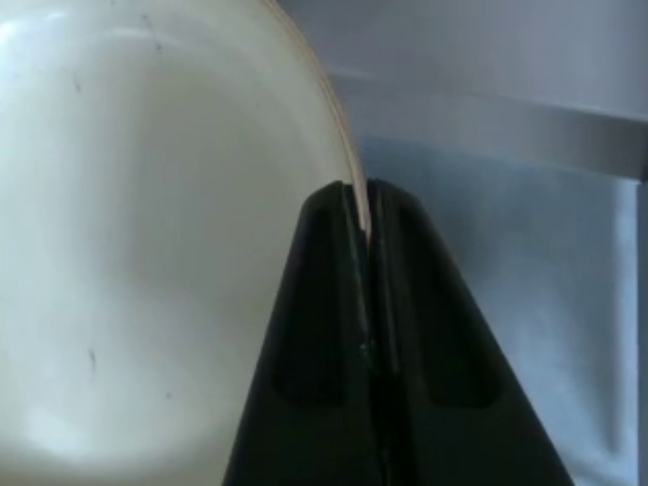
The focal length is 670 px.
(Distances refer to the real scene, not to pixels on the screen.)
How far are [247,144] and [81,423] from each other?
0.273 ft

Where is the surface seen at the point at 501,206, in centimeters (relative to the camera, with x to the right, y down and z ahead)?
(24.0, -5.0, 90.8)

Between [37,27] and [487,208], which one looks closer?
[37,27]

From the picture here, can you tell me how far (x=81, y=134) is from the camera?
0.544ft

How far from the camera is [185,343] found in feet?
0.543

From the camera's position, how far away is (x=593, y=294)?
87.4 centimetres

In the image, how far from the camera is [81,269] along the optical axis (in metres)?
0.170

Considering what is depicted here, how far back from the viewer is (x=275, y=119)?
0.149m

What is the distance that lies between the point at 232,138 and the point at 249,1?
33 millimetres

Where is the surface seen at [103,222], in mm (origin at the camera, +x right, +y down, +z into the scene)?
(-56, -5, 168)

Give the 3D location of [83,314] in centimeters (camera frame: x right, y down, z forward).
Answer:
(-6.2, 1.8, 17.1)

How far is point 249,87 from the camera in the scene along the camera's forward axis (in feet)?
0.494

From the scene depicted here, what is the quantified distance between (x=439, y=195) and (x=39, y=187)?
78.9 cm

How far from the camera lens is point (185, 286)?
0.164 metres

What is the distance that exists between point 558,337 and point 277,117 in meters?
0.821

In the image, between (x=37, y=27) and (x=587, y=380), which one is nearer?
(x=37, y=27)

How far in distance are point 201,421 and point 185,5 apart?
0.323 ft

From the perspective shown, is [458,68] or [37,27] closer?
[37,27]

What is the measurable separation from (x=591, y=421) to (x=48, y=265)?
86.0cm

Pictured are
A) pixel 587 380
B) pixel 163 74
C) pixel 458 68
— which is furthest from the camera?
pixel 587 380

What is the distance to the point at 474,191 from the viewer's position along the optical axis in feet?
3.009

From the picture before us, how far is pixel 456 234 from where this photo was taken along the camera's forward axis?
920 millimetres

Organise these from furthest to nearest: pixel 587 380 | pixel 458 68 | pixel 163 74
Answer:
pixel 587 380 > pixel 458 68 > pixel 163 74
